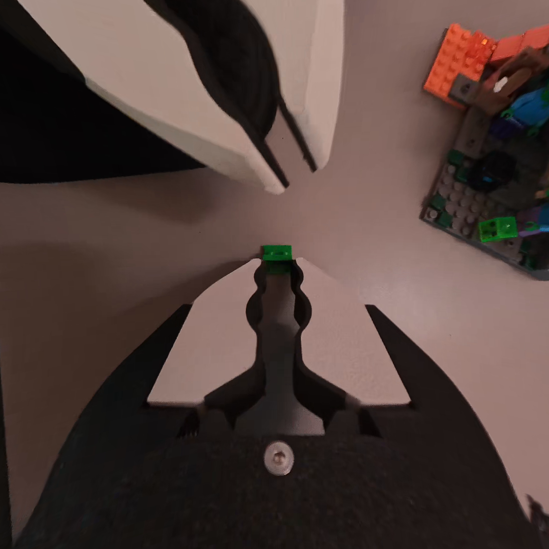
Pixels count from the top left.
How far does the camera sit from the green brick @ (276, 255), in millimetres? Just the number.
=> 143
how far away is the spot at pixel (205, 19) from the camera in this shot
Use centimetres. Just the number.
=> 13.6
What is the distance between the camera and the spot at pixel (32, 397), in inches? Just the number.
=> 5.2
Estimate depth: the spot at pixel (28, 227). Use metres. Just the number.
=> 0.138
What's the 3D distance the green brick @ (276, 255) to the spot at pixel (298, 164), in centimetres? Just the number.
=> 5.9
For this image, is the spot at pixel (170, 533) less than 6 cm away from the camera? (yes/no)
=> yes
